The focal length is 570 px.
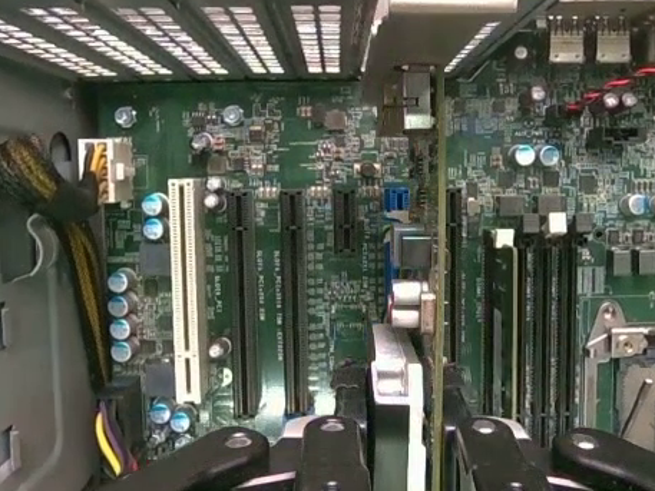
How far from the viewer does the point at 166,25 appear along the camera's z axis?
0.14 m

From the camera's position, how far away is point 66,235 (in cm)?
20.3

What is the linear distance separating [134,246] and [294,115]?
82 mm

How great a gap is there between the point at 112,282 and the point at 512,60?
0.18m

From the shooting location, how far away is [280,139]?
0.22 metres

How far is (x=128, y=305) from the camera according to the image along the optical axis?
0.22 meters

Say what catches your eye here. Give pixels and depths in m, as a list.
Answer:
- gpu (407,414): 0.126 m
- motherboard (294,151): 0.222 m

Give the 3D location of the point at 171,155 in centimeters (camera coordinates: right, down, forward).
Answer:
(-6.1, -3.6, 22.3)

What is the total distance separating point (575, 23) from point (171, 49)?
0.468ft

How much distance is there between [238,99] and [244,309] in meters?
0.08

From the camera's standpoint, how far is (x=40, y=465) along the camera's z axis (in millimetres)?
196

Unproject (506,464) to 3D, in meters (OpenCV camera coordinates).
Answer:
(0.030, 0.037, 0.095)

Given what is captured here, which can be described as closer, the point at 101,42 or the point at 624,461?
the point at 624,461

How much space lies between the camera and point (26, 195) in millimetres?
157

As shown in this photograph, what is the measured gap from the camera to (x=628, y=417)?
0.748 feet

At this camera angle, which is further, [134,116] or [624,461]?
[134,116]

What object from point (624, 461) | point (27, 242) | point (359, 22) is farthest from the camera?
point (27, 242)

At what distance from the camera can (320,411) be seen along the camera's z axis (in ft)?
0.76
